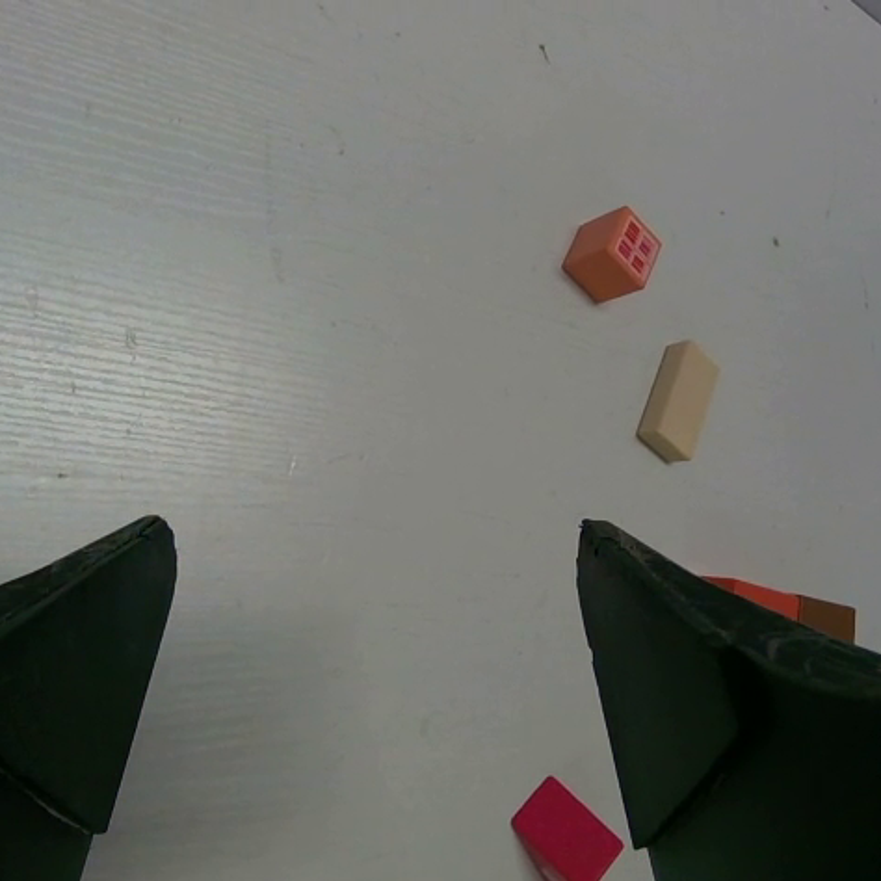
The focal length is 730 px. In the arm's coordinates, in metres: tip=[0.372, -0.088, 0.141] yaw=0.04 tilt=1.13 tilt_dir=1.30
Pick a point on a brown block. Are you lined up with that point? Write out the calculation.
Brown block: pixel (683, 389)
Spot straight below the gripper: (185, 545)
Gap right in the picture ≈ 0.252 m
Gap up in the picture ≈ 0.085 m
Picture right, in the arm's axes = (cos(yaw), sin(yaw)) = (cos(0.04), sin(0.04)) = (0.999, 0.040)
Picture up, in the arm's axes = (-sin(yaw), cos(yaw)) = (-0.040, 0.999)
Move = gap right × picture right + gap up × picture up = 0.252 × (0.999, 0.040) + 0.085 × (-0.040, 0.999) = (0.248, 0.095) m
Target = tip + move = (0.372, -0.088) + (0.248, 0.095) = (0.620, 0.007) m
Length of the move = √(0.248² + 0.095²) = 0.266 m
Lined up (within 0.02 m)? 0.266 ≥ 0.02, so no
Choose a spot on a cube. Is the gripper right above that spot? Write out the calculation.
Cube: pixel (612, 255)
Spot straight below the gripper: (185, 545)
Gap right in the picture ≈ 0.183 m
Gap up in the picture ≈ 0.137 m
Picture right, in the arm's axes = (cos(yaw), sin(yaw)) = (cos(0.04), sin(0.04)) = (0.999, 0.040)
Picture up, in the arm's axes = (-sin(yaw), cos(yaw)) = (-0.040, 0.999)
Move = gap right × picture right + gap up × picture up = 0.183 × (0.999, 0.040) + 0.137 × (-0.040, 0.999) = (0.177, 0.144) m
Target = tip + move = (0.372, -0.088) + (0.177, 0.144) = (0.549, 0.056) m
Length of the move = √(0.177² + 0.144²) = 0.228 m
Lined up (within 0.02 m)? 0.228 ≥ 0.02, so no
